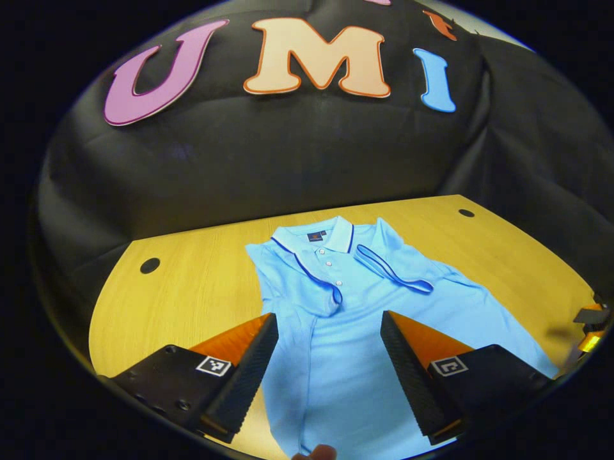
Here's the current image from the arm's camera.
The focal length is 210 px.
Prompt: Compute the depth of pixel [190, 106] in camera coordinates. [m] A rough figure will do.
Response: Approximately 0.29 m

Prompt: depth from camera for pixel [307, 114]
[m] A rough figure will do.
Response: Approximately 0.37 m

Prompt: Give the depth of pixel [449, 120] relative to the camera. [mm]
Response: Approximately 421 mm

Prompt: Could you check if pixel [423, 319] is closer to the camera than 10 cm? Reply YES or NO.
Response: NO

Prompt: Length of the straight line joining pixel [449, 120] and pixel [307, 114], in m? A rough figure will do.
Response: Approximately 0.44 m

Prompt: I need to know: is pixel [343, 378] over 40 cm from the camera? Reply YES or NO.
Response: NO

